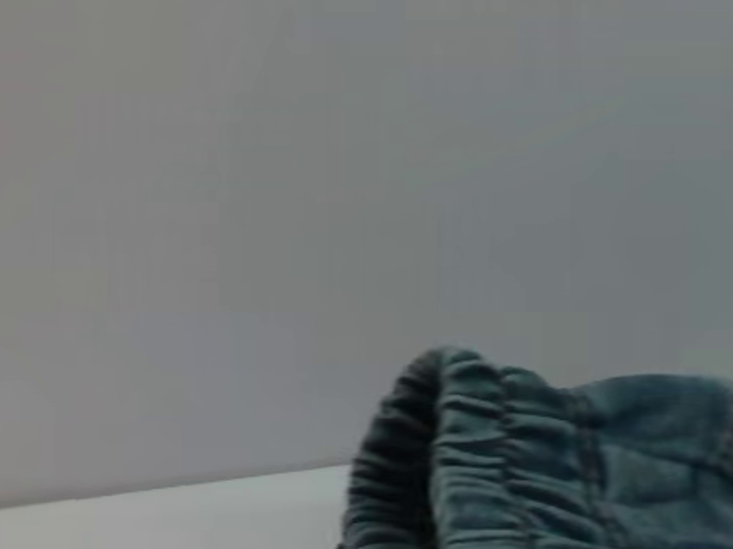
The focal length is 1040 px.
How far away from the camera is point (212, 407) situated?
372 millimetres

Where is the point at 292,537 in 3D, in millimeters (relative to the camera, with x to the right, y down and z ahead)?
(-23, 84, 331)

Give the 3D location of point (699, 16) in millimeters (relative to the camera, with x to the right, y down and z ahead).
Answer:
(111, -87, 365)

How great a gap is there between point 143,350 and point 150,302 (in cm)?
1.8

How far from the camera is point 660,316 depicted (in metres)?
0.410

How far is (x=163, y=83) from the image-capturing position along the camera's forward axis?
0.325m

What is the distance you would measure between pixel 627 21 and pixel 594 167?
50 mm

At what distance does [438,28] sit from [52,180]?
133 mm

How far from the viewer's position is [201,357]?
14.37 inches

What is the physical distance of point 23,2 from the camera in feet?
1.001

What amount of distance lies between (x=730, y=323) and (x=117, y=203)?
0.789ft

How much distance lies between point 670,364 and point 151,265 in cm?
20.7

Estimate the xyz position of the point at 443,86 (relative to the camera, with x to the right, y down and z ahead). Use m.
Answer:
(0.025, -0.062, 0.350)

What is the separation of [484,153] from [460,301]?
0.055 m

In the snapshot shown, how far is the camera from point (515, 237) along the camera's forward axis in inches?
14.97

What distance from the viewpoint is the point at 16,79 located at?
31.3cm

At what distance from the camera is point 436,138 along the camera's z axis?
0.357 m

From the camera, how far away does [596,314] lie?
1.320ft
